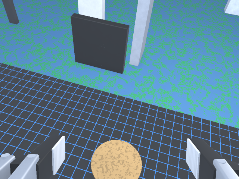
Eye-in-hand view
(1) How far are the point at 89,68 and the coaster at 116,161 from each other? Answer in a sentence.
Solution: Going straight from the point at 89,68 to the coaster at 116,161 covers 156 cm.
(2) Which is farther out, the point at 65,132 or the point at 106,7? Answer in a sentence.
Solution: When the point at 65,132 and the point at 106,7 are compared by camera distance, the farther is the point at 106,7.
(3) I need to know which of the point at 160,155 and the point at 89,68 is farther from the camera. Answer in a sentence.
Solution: Out of the point at 160,155 and the point at 89,68, the one further from the camera is the point at 89,68.
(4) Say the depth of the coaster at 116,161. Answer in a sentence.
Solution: The coaster at 116,161 is at a depth of 42 cm.
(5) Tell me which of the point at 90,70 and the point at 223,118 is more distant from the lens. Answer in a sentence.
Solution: Of the point at 90,70 and the point at 223,118, the more distant from the viewpoint is the point at 90,70.
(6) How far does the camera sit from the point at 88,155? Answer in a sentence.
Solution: The estimated depth of the point at 88,155 from the camera is 42 cm.
